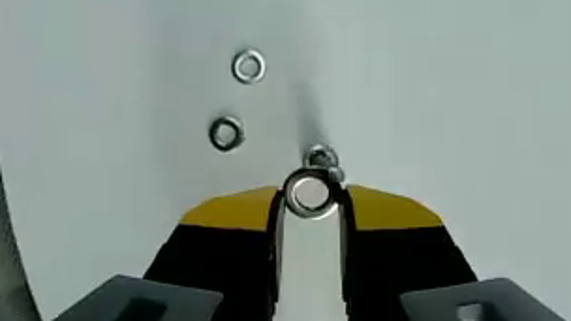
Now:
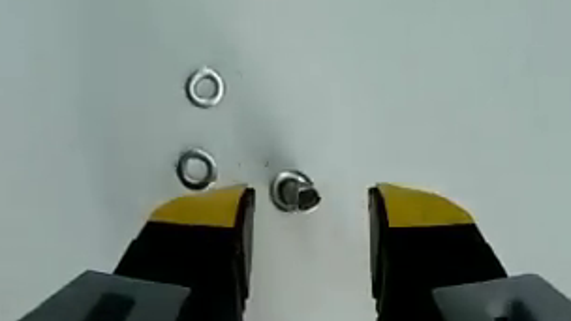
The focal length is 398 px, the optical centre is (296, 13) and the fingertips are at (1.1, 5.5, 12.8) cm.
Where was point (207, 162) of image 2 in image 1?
[236, 129]
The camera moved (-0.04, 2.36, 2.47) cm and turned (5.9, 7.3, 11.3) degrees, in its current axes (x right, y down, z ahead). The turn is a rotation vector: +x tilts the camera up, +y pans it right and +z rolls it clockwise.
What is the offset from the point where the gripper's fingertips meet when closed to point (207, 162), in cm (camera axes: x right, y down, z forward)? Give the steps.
Same point in image 1: (236, 129)
Lens distortion: too large to triangulate
Depth by eye: about 17.7 cm
Right of the camera: about -4.2 cm
Down from the camera: about 7.1 cm
Offset = (right, down, depth) - fingertips = (-4.2, 7.1, 17.7) - (1.1, 5.5, 12.8) = (-5.3, 1.6, 4.9) cm
Between the fingers? no
